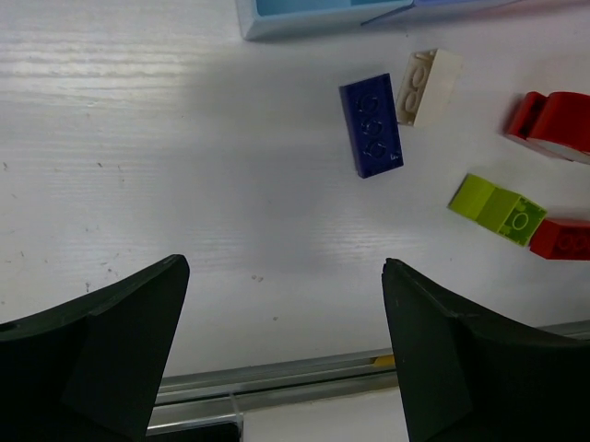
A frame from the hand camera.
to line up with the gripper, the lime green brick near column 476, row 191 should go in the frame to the left.
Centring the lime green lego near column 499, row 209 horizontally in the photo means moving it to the left.
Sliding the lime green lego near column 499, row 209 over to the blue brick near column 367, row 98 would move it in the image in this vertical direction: up.
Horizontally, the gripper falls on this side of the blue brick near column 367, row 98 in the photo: left
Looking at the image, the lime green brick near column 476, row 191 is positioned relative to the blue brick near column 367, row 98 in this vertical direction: down.
